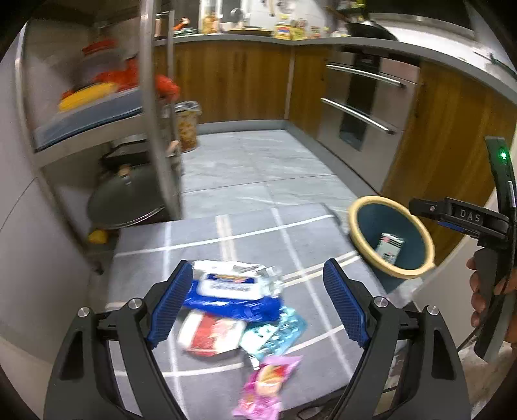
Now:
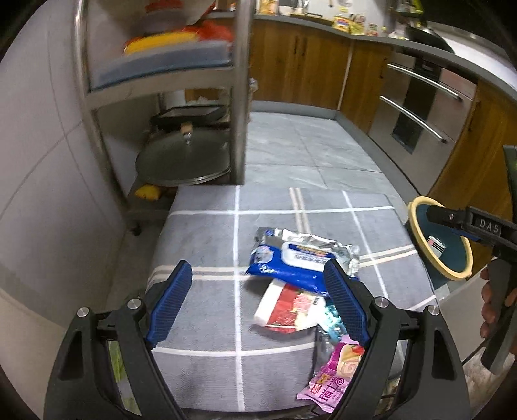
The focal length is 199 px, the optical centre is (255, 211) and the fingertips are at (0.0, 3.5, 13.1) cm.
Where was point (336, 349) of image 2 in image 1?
[258, 370]
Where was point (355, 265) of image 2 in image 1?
[277, 286]
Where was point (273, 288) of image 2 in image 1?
[193, 317]
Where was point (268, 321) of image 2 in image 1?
[190, 346]
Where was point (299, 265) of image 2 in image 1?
[212, 294]
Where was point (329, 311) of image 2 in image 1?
[255, 333]
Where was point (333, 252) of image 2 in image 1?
[255, 276]
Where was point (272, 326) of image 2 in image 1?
[193, 350]
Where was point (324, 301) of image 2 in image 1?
[244, 325]
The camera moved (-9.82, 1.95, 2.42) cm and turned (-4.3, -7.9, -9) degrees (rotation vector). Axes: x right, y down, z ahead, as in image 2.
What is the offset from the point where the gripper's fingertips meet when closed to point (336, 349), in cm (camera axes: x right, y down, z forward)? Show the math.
Match in image 1: (258, 370)
Lens distortion: too large to triangulate
Estimated depth ≈ 19.2 cm
Right of the camera ≈ 10.2 cm
Down from the camera ≈ 17.4 cm
From the fingertips = (right, down, depth) − fingertips = (10.2, 17.4, 19.2) − (0.0, 3.5, 13.1) = (10.2, 13.9, 6.1) cm
Is that point where the fingertips would close? no
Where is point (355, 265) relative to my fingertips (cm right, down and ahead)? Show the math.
Match in image 1: (277, 286)
Lens distortion: too large to triangulate
Estimated depth ≈ 28.2 cm
Right of the camera ≈ 15.9 cm
Down from the camera ≈ 8.6 cm
From the fingertips = (right, down, depth) − fingertips = (15.9, 8.6, 28.2) − (0.0, 3.5, 13.1) = (15.9, 5.1, 15.1) cm
Is that point where the fingertips would close? no
